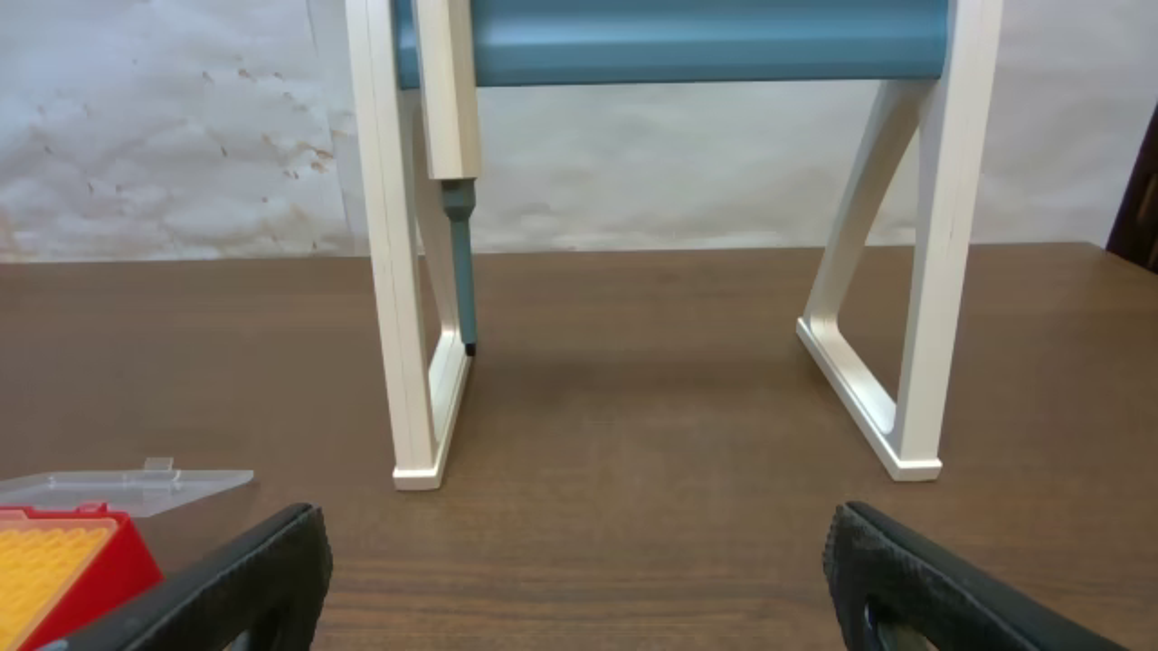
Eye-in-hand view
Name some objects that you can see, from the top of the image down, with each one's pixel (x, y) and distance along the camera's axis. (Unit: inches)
1. white and blue rack: [418, 66], 10.7 in
2. clear plastic lid: [151, 490], 13.4 in
3. red plastic box: [122, 568], 9.6 in

